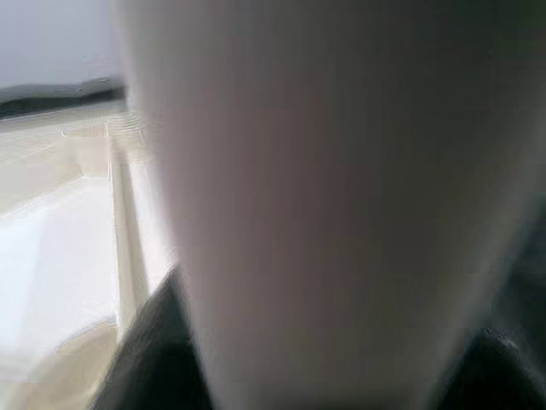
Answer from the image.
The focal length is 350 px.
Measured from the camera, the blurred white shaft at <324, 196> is 2.1 in away.
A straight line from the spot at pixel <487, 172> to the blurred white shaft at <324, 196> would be 1.0 in long.
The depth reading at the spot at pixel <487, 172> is 2.2 in.
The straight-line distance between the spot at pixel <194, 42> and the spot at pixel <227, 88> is 0.3 in.
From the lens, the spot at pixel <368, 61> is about 1.8 in away.
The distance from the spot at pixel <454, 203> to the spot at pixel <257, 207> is 1.2 in.
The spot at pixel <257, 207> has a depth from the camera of 2.3 in.
